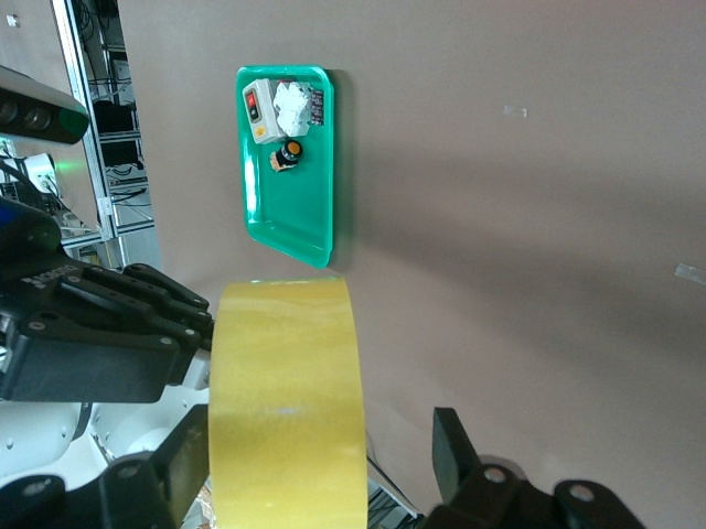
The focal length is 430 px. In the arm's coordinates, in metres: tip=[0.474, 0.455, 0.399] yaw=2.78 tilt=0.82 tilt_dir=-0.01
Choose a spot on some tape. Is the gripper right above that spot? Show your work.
Tape: at (285, 408)
Going straight down, the gripper lands at: (327, 421)
Error right in the picture ≈ 0.006 m (as if seen from straight overhead; perspective puts the point's pixel left of the landing spot)
Error up in the picture ≈ 0.024 m
Picture right, in the arm's axes = (cos(yaw), sin(yaw)) = (cos(2.78), sin(2.78)) = (-0.935, 0.354)
Picture up, in the arm's axes = (-sin(yaw), cos(yaw)) = (-0.354, -0.935)
Move = error right × picture right + error up × picture up = 0.006 × (-0.935, 0.354) + 0.024 × (-0.354, -0.935) = (-0.014, -0.020) m
New position = tip + move = (0.474, 0.455) + (-0.014, -0.020) = (0.460, 0.435) m
Length of the move = √((-0.014)² + (-0.020)²) = 0.024 m
Lined up (within 0.02 m)? 0.024 ≥ 0.02, so no
